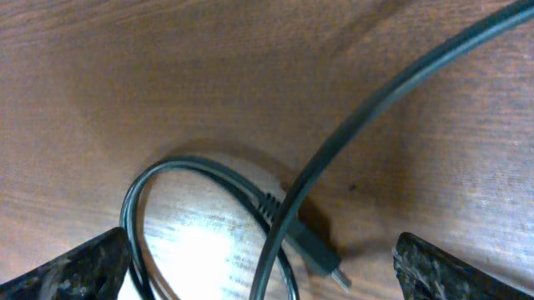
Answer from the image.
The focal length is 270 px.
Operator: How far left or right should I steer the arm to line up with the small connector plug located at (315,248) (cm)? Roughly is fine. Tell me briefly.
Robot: Looks like 2 cm to the right.
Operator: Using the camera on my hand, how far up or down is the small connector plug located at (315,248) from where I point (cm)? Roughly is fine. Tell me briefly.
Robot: Go 2 cm down.
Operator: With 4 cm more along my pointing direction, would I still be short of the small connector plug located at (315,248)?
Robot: No.
